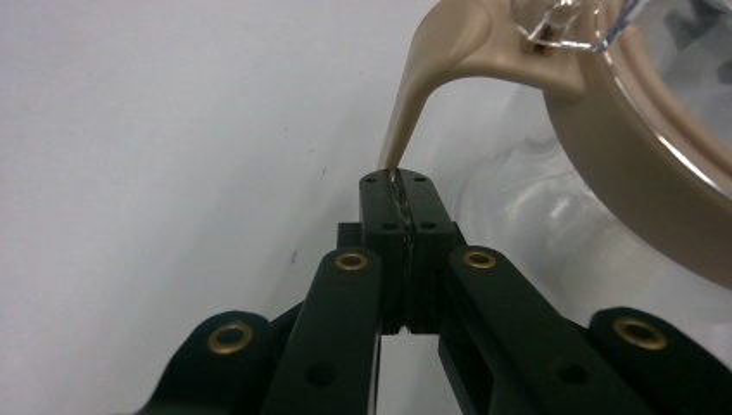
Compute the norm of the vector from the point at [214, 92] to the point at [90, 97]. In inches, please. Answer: Roughly 2.1 inches
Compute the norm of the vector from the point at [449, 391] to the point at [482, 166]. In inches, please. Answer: Roughly 3.5 inches
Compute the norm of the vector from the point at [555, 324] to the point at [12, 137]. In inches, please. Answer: Roughly 8.0 inches
